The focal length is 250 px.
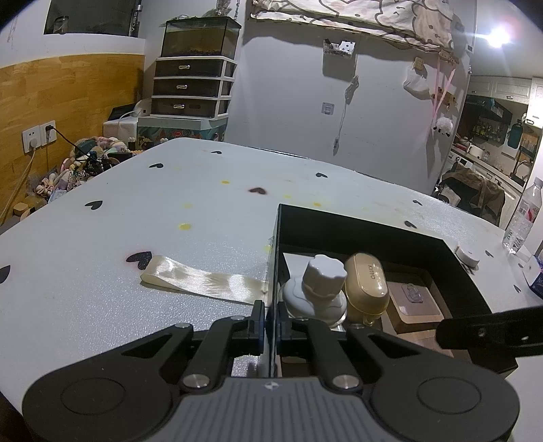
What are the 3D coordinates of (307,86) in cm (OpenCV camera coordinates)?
(16.2, -72.8, 97.3)

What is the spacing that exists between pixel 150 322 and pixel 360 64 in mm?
1211

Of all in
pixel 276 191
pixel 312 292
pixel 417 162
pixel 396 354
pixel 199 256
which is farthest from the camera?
pixel 417 162

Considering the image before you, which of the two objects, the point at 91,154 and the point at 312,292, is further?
the point at 91,154

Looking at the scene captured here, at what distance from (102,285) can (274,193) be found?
29.8cm

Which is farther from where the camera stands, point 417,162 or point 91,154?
point 417,162

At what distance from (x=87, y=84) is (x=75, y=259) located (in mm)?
1018

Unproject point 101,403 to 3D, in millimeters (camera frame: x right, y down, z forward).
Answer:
(-38, 35, 39)

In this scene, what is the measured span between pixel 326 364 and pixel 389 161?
1245 mm

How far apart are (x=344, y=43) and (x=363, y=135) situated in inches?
17.83

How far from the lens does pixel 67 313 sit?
0.518 ft

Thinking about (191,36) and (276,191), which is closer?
(276,191)

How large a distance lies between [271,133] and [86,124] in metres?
0.870

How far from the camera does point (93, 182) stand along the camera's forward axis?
0.354 metres

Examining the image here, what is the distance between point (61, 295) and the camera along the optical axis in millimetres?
170

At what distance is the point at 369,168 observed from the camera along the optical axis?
1.122m

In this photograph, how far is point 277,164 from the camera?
54.5 centimetres

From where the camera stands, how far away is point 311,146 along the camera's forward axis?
1125mm

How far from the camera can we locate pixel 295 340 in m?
0.098

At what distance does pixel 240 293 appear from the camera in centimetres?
22.1

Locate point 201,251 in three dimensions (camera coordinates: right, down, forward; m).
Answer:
(-0.074, 0.003, 0.262)

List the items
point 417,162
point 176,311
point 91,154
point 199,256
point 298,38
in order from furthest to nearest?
point 417,162 > point 298,38 > point 91,154 > point 199,256 > point 176,311

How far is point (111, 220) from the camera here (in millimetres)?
275
